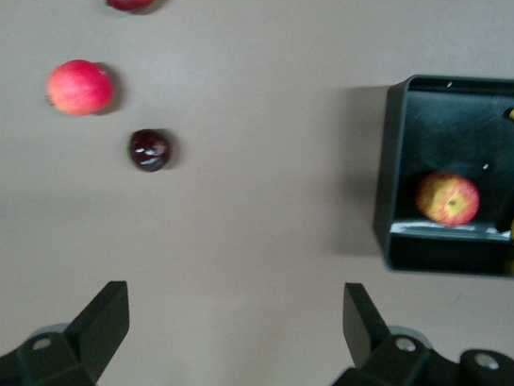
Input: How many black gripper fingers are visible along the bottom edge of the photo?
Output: Two gripper fingers
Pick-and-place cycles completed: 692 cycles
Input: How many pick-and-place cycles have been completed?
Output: 692 cycles
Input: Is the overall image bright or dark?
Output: Bright
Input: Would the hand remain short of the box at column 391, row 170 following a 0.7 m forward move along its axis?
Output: No.
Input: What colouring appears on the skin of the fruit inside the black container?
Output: The skin shows a mottled blend of red and yellow.
